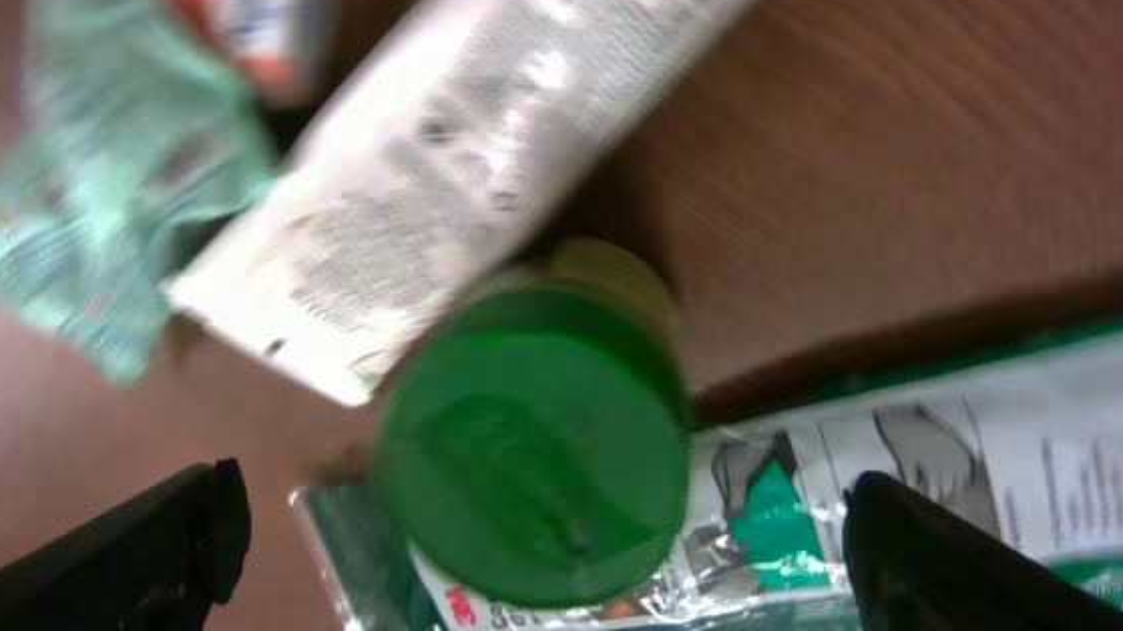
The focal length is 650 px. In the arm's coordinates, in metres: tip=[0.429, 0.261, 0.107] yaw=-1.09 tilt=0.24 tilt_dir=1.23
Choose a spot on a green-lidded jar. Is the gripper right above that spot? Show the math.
Green-lidded jar: at (531, 469)
Where the gripper would land: (556, 407)
Error right in the image ≈ -0.005 m
Error up in the image ≈ -0.014 m
Image right, in the arm's axes = (cos(yaw), sin(yaw)) = (cos(-1.09), sin(-1.09)) = (0.462, -0.887)
Image up, in the arm's axes = (-sin(yaw), cos(yaw)) = (0.887, 0.462)
Move = error right × image right + error up × image up = -0.005 × (0.462, -0.887) + (-0.014) × (0.887, 0.462) = (-0.015, -0.002) m
Goal = tip + move = (0.429, 0.261) + (-0.015, -0.002) = (0.414, 0.259) m
Length of the move = √((-0.015)² + (-0.002)²) = 0.015 m
Lined up (within 0.02 m)? 0.015 < 0.02, so yes
